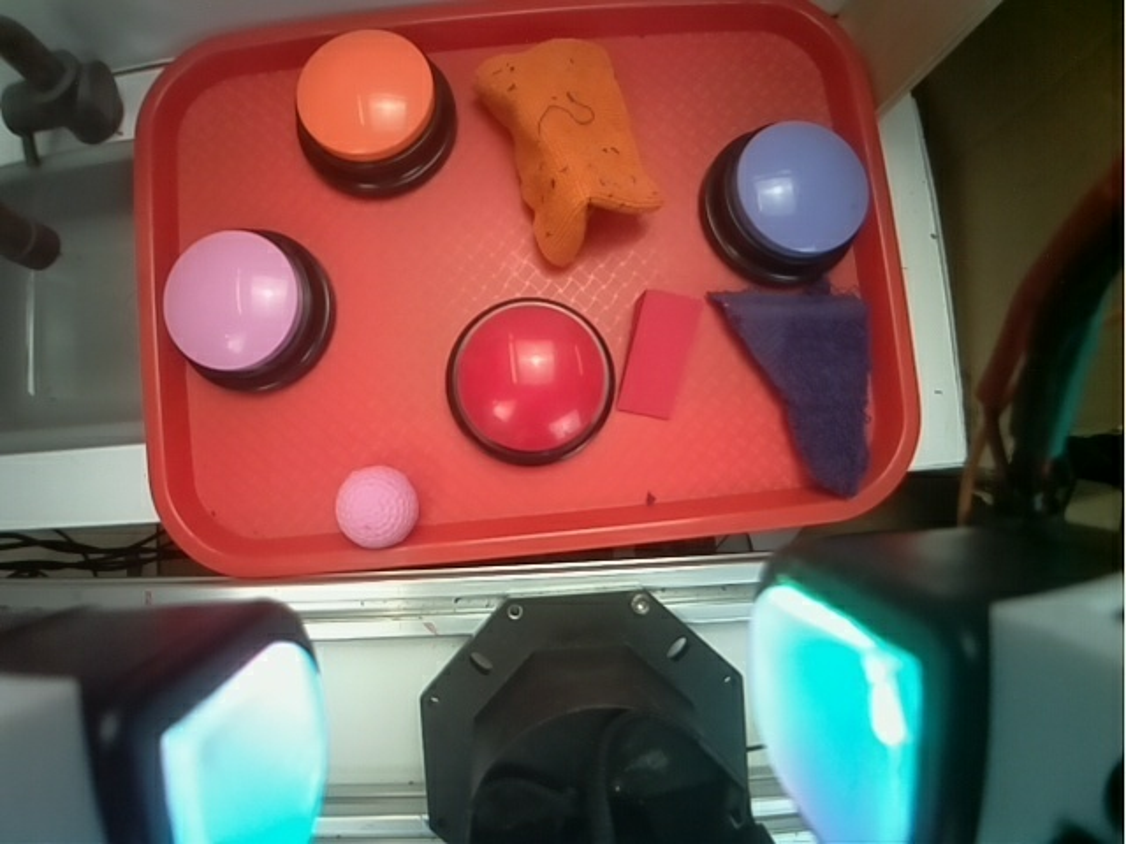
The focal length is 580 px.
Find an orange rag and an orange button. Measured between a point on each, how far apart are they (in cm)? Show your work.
Orange rag: pixel (565, 143), depth ~ 27.1 cm
Orange button: pixel (372, 104), depth ~ 28.7 cm
Gap in the image plane ~ 10.2 cm
Depth gap = 28.7 - 27.1 = 1.6 cm
Distance = sqrt(gap in the image plane**2 + depth gap**2) = sqrt(10.2**2 + 1.6**2) = 10.3 cm
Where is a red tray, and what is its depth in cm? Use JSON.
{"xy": [512, 517], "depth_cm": 31.1}
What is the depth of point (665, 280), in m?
0.315
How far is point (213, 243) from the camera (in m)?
0.290
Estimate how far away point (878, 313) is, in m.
0.303
